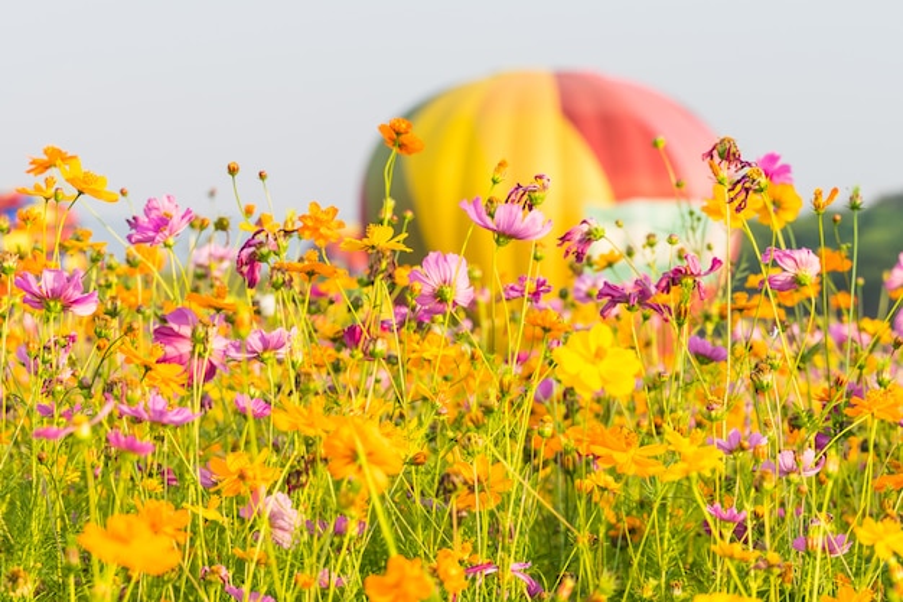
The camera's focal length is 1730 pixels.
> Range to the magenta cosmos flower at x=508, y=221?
About 112.9 centimeters from the camera.
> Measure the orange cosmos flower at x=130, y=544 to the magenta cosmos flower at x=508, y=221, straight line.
Somewhere around 32.1 centimeters.
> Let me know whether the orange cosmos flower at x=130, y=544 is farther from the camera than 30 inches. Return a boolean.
True
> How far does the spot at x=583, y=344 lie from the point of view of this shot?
Approximately 105.9 centimeters.
